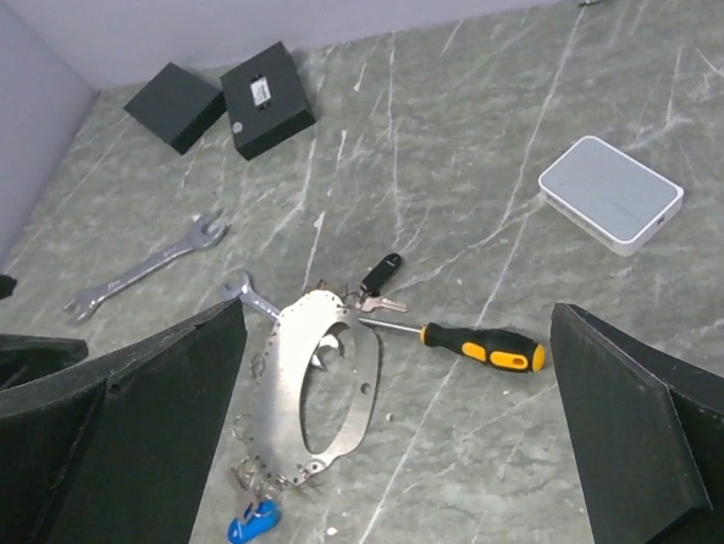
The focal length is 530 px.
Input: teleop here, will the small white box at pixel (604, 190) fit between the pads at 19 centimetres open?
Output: yes
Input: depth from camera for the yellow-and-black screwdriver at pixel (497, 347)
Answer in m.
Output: 0.407 metres
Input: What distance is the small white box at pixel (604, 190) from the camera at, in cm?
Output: 44.6 centimetres
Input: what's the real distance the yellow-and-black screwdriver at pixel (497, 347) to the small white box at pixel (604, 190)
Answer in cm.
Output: 16.3 centimetres
